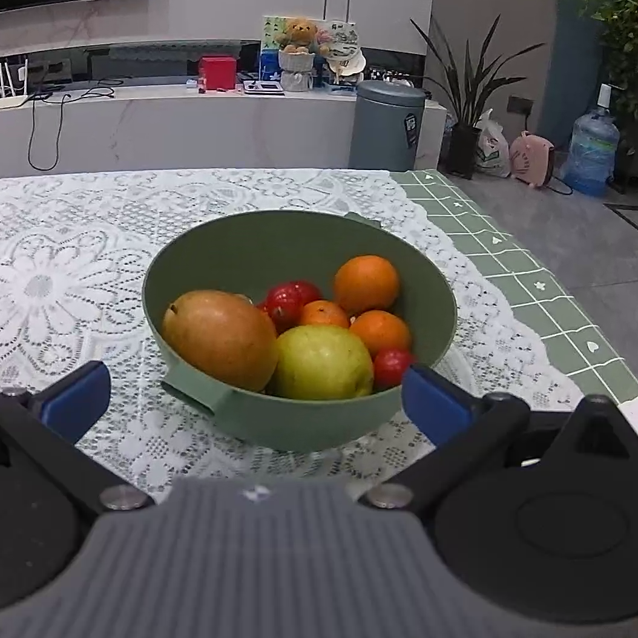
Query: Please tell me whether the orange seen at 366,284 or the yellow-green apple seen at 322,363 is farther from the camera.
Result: The farther one is the orange.
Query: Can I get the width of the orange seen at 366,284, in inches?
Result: 2 inches, roughly.
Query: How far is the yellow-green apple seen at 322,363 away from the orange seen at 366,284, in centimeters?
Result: Close to 8 centimeters.
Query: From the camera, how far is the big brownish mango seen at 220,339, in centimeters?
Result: Close to 24 centimeters.
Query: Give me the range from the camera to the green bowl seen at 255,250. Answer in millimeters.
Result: Depth: 365 millimeters.
